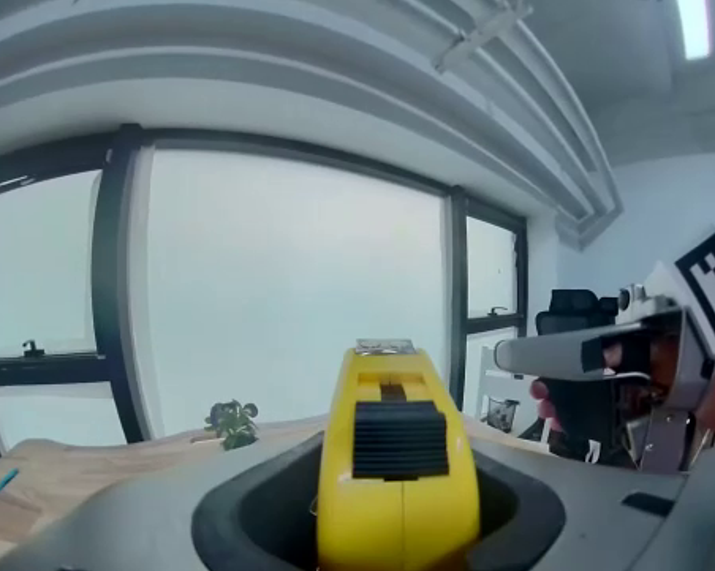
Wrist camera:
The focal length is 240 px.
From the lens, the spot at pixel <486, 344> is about 154.1 centimeters away.
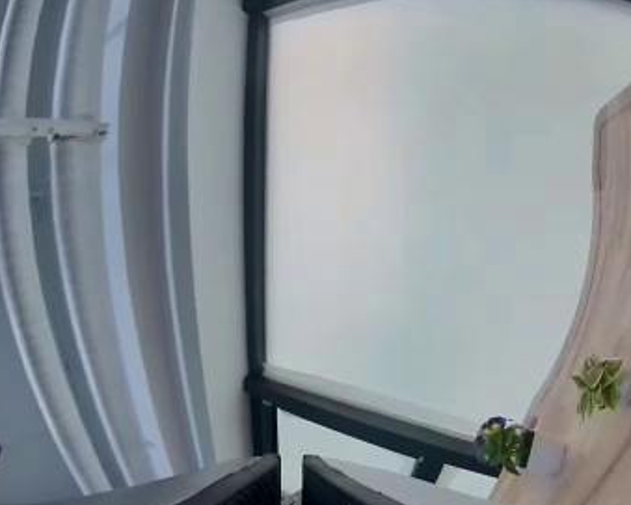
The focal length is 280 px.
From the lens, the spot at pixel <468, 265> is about 85.9 centimeters away.
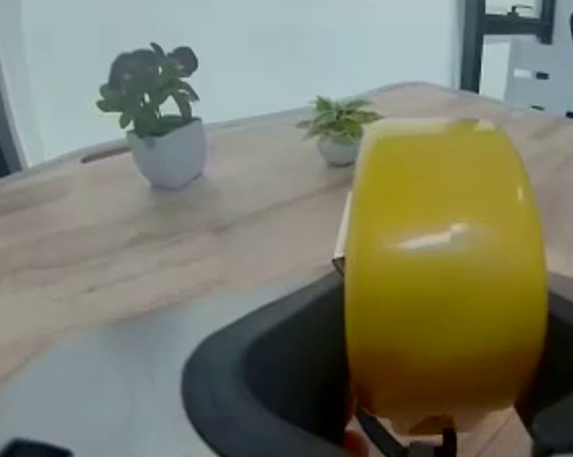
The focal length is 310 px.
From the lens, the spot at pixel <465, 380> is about 7.0 centimeters away.
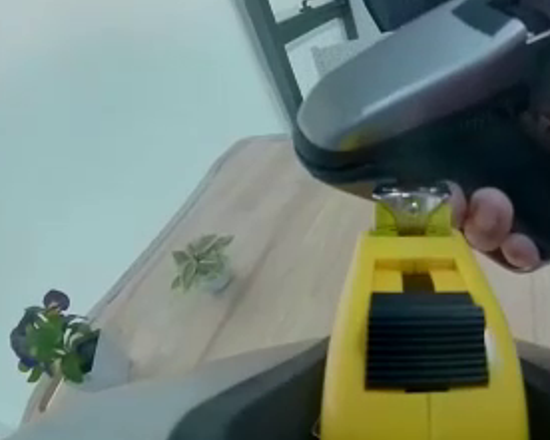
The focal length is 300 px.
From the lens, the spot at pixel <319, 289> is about 37.4 centimeters away.
